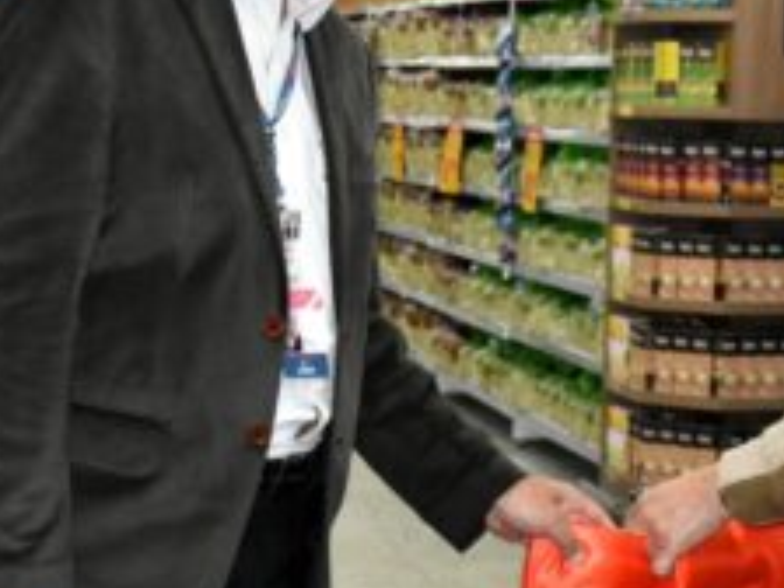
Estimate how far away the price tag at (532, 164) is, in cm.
845.3
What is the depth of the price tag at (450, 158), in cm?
980.5
